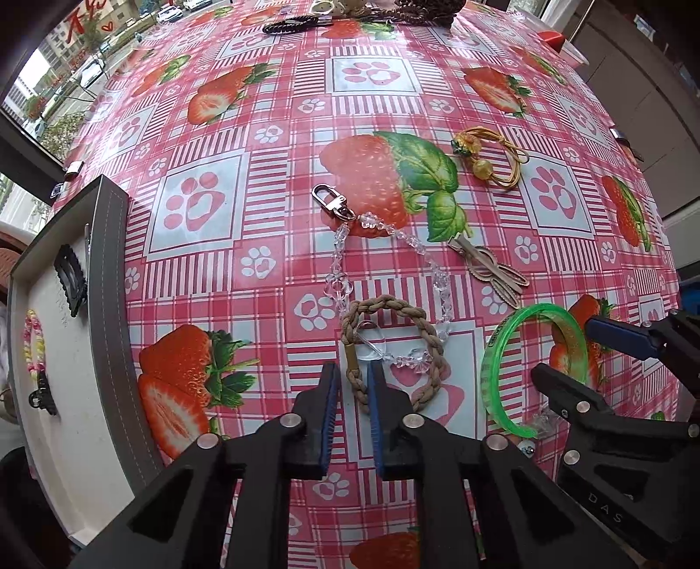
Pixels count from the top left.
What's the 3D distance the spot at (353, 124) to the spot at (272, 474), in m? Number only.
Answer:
0.195
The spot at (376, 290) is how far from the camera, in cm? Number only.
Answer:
13.9
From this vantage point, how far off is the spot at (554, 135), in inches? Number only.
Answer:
6.6
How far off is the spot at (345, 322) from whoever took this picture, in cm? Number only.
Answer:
13.3
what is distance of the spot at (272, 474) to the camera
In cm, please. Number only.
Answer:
5.1
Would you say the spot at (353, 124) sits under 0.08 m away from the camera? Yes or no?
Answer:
no
